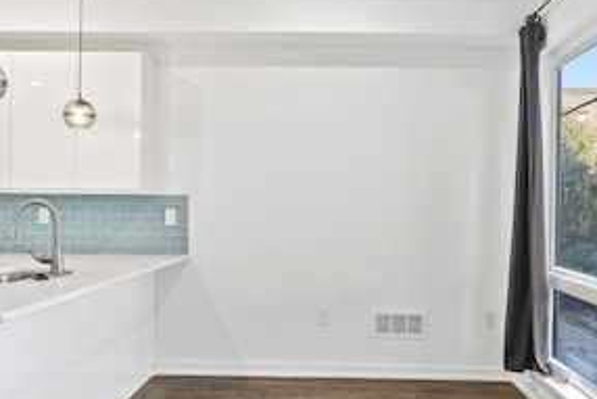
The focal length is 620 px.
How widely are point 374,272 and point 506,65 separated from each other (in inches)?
71.7

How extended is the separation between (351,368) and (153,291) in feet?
5.16

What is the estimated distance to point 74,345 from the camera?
131 inches

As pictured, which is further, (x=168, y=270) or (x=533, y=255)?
(x=168, y=270)

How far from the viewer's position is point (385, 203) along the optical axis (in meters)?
4.61

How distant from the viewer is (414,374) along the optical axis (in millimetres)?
4568

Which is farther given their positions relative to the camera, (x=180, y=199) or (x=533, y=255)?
(x=180, y=199)

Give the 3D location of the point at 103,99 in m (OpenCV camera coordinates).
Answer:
(-1.33, -0.69, 4.37)

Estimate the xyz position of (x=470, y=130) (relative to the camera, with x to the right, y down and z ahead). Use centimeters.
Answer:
(129, -51, 457)

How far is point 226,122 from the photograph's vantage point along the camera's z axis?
4.69 meters

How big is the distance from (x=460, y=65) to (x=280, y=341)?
8.04 ft

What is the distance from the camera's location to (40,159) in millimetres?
4398

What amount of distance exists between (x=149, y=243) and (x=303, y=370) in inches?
58.9

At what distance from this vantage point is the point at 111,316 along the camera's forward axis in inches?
152

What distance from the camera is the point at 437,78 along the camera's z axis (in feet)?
15.0

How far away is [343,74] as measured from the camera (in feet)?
15.2

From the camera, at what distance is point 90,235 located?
475 cm

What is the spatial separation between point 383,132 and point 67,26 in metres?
2.34

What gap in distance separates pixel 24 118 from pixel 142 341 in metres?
1.76

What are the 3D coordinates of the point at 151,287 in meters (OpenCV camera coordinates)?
(-1.07, 0.64, 4.62)
